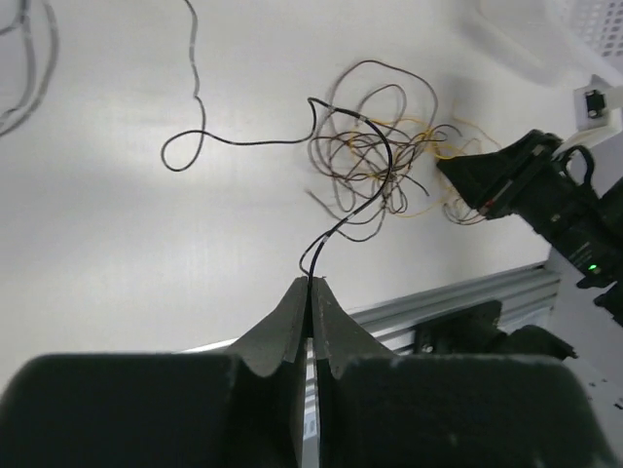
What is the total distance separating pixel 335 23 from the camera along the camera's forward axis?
353 millimetres

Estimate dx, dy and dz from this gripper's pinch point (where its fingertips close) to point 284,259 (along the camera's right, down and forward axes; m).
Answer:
(-0.028, 0.003, 0.245)

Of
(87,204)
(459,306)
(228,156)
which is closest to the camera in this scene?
(87,204)

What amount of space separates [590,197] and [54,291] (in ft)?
1.528

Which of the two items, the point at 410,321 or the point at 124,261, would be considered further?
the point at 410,321

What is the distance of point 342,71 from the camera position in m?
0.371

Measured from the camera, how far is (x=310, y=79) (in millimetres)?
355

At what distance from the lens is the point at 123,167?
0.291 meters

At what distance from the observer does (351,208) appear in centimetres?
42.3

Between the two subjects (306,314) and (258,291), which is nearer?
(306,314)

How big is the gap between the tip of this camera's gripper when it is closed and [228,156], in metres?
0.217

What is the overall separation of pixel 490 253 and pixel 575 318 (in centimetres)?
30.2

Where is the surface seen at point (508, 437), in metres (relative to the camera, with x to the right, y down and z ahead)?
(0.015, 0.015, 0.029)

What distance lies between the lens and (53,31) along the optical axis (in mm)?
248

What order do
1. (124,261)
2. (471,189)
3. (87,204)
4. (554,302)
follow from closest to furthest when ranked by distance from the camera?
(87,204), (124,261), (471,189), (554,302)

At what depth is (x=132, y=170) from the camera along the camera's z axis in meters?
0.296

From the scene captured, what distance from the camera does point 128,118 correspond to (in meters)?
0.284

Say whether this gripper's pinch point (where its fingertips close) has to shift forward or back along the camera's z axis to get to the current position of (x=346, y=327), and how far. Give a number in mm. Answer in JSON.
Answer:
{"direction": "back", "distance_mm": 57}

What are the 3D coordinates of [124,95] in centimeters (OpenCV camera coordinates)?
(-14.0, -10.7, 27.9)

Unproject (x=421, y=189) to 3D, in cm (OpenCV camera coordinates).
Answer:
(13.5, -6.3, 47.5)

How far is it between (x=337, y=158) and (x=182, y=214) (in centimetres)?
16.5

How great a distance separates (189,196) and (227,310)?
119 mm

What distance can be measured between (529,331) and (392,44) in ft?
1.321

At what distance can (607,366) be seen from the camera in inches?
27.42

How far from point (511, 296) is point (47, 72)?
2.317 feet

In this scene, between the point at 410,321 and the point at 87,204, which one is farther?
the point at 410,321

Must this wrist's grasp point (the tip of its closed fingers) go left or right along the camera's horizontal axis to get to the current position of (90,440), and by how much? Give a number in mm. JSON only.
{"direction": "left", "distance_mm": 16}
